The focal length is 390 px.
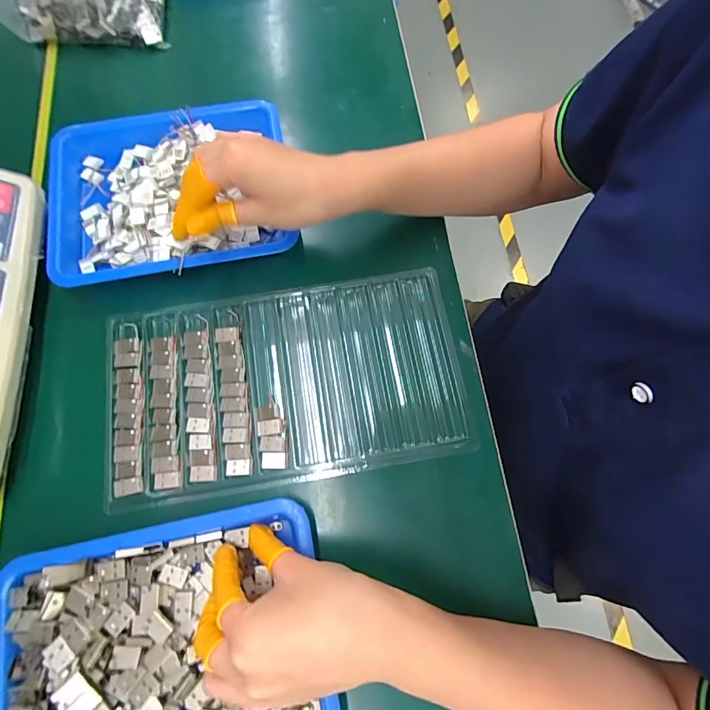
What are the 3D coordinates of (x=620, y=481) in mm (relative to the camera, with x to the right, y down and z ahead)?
(141, 67, 206)

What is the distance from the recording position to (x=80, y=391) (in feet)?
1.098

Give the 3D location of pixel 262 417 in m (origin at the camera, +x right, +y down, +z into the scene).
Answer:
(-0.075, 0.050, 0.313)

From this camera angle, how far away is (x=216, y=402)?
12.50 inches

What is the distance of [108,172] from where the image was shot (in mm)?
383

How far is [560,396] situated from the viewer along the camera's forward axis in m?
0.244

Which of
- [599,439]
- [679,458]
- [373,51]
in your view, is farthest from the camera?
[373,51]

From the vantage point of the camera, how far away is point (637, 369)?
193mm

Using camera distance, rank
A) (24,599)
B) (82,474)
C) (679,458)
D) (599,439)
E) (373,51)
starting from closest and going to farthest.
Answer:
(679,458) → (599,439) → (24,599) → (82,474) → (373,51)

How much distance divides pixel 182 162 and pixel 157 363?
19.7 cm

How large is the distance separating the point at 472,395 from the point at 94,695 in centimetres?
33.0

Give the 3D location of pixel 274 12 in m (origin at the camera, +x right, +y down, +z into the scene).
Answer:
(-0.095, -0.403, 0.456)

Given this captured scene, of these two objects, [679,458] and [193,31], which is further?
[193,31]

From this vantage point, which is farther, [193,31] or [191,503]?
[193,31]

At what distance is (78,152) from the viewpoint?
1.250ft

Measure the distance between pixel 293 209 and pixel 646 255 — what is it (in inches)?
8.51

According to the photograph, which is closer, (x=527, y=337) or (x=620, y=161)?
(x=620, y=161)

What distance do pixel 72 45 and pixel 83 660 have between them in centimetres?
59.3

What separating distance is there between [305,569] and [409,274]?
24.7 cm

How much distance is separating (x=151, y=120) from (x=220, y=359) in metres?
0.251

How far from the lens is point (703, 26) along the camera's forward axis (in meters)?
0.185

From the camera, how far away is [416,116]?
0.412 m

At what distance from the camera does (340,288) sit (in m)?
0.346
